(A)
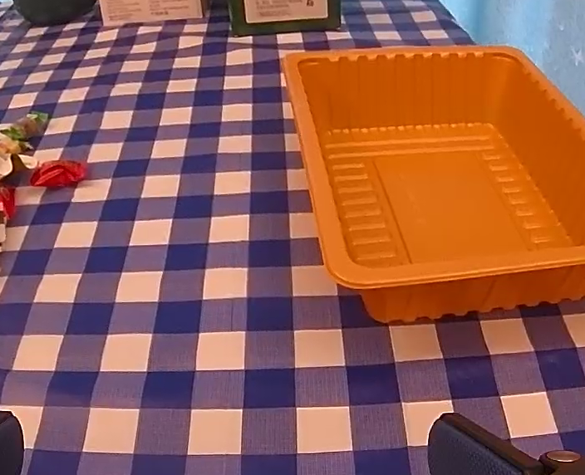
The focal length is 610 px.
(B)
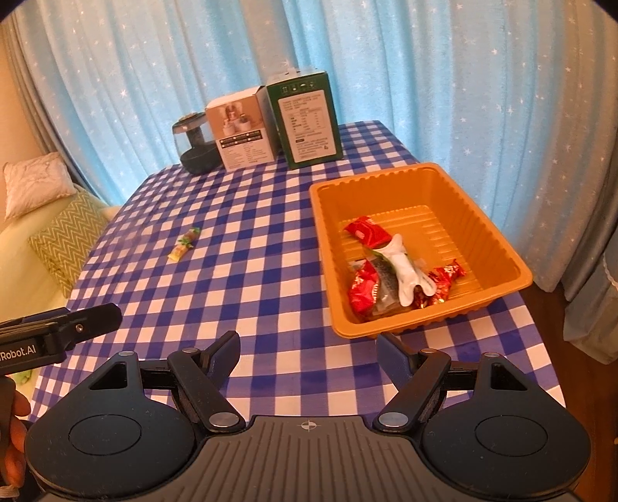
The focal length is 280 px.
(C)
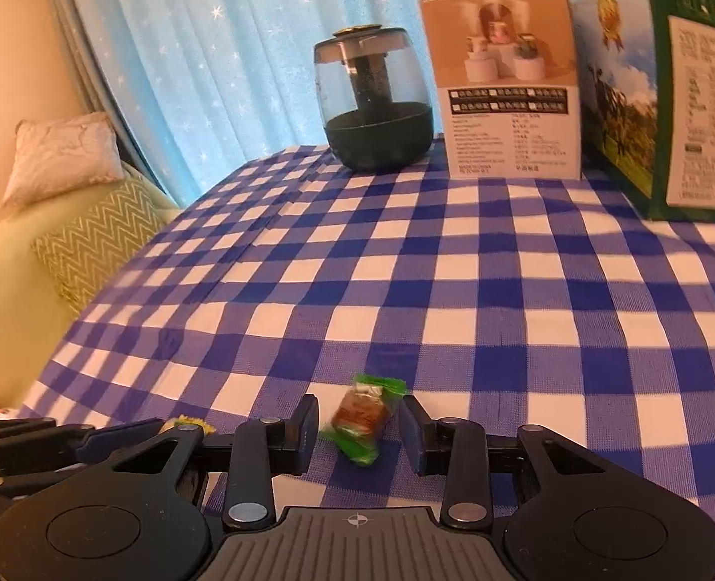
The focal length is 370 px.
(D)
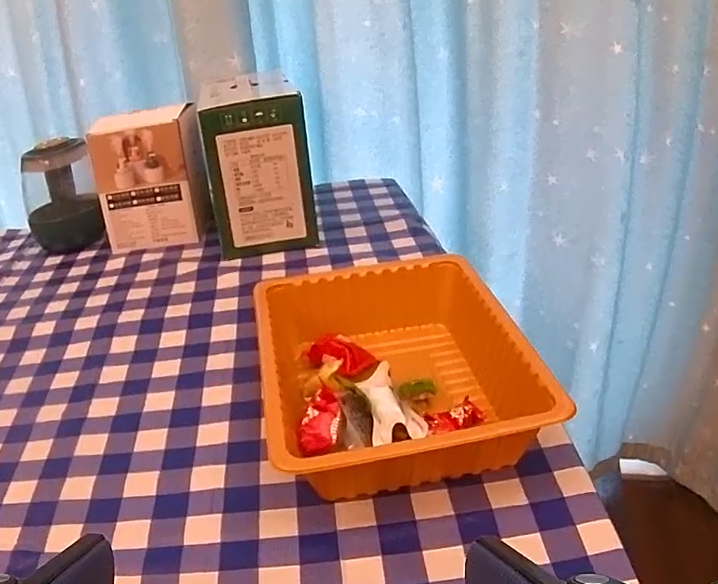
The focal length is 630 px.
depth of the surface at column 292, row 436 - 0.452 metres
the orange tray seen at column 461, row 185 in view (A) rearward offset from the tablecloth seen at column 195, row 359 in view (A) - 0.122 metres
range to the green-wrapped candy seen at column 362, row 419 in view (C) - 0.156 metres
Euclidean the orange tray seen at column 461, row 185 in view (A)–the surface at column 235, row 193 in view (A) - 0.174 metres
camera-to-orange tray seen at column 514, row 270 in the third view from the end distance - 0.254 metres
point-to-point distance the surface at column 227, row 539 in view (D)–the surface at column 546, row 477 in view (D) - 0.244 metres
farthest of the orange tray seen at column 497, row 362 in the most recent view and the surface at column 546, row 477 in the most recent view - the orange tray seen at column 497, row 362 in the most recent view
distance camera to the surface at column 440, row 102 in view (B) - 0.713 metres
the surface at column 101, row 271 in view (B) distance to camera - 0.526 metres
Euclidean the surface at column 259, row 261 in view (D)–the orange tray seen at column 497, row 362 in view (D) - 0.387 metres
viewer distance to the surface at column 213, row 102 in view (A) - 0.575 metres
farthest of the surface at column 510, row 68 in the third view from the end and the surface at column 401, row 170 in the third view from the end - the surface at column 510, row 68 in the third view from the end
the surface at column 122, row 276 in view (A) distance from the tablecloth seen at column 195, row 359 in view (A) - 0.091 metres
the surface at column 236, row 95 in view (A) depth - 0.584 metres
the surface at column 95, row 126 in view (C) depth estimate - 0.967 metres
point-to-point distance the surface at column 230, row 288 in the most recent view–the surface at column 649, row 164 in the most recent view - 0.752 metres
